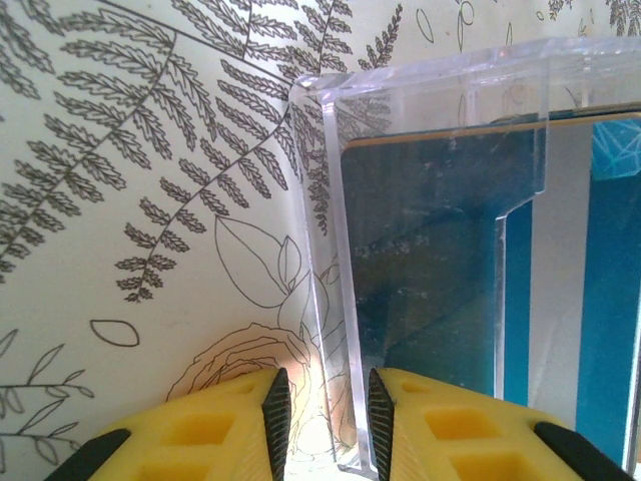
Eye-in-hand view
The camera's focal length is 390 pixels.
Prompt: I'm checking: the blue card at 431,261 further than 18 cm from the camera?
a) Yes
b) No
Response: b

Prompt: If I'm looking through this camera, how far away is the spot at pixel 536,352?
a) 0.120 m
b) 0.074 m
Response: b

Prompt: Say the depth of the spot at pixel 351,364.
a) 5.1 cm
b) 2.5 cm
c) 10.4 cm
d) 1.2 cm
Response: c

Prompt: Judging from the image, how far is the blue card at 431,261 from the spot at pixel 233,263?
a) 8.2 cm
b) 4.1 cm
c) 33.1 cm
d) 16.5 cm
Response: b

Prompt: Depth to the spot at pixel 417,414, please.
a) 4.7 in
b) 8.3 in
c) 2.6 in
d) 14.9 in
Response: c

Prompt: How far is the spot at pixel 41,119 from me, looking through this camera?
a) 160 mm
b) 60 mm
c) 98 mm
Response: b

